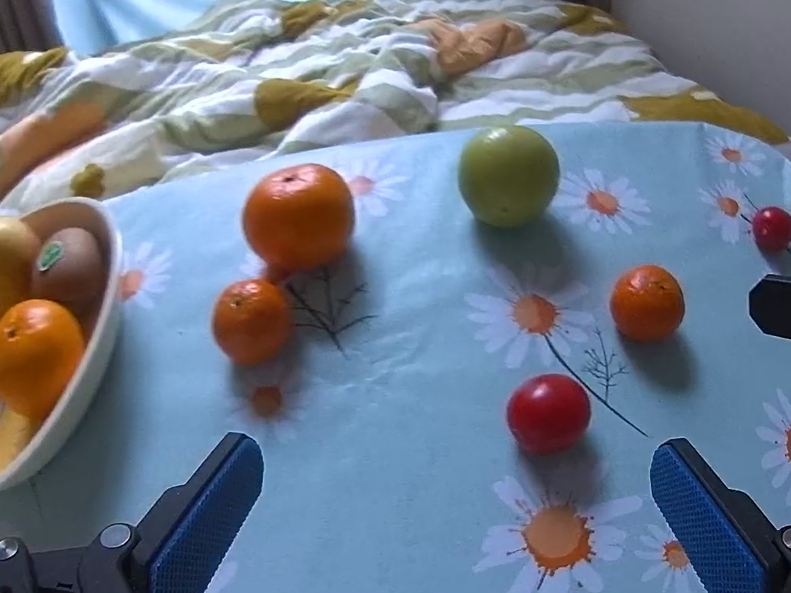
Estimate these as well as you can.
Q1. Approaching the kiwi @ <70, 269> to sweep it apart from the green apple @ <508, 175>: come at it from the right or left, in camera terms?
A1. right

Q2. Which way should the camera pan to bring the white oval bowl @ <81, 403> to the middle of the frame: left or right?
A2. left

Q3. Suppose the large orange @ <298, 216> and the kiwi @ <70, 269> swapped positions. From the camera's view, which side of the large orange @ <298, 216> would the kiwi @ <70, 269> sit on, left or right?
A3. right

Q4. If the green apple @ <508, 175> were pushed sideways until it fit snugly against the large orange @ <298, 216>, which way would it travel in the photo, right or left?
A4. left

